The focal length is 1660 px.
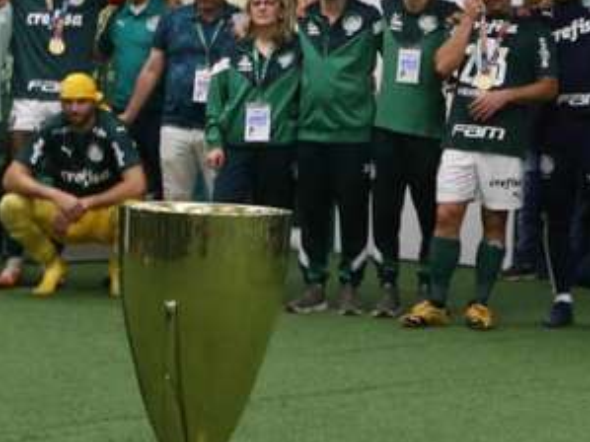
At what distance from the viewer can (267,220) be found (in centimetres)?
285

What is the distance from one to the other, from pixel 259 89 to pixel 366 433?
3257 mm

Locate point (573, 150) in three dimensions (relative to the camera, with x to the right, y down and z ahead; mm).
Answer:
(1215, -306, 7257)

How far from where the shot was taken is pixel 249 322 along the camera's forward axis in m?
2.85

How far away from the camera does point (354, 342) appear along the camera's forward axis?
6.58 metres

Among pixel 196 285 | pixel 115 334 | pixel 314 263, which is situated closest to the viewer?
pixel 196 285

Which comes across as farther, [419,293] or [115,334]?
[419,293]

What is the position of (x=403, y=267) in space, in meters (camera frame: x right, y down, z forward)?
(0.67, 0.28, 10.23)

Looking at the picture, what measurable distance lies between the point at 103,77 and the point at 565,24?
2.84m

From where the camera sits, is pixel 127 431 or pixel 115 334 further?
pixel 115 334

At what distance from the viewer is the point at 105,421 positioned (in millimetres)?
4627

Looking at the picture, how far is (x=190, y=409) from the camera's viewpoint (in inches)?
113

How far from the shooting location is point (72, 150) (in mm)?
7960

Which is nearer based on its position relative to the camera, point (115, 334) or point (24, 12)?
point (115, 334)

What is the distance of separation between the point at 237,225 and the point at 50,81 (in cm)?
588

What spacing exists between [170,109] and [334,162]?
1161mm

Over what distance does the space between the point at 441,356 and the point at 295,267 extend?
13.6ft

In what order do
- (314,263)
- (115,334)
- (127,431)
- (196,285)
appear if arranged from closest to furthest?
(196,285), (127,431), (115,334), (314,263)

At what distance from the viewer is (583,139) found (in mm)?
7212

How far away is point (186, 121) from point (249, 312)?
5.54 metres

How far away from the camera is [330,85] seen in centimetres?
747

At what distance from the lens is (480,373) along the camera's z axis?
583 centimetres

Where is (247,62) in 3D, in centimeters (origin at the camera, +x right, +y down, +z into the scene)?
(-22, -73, 768)
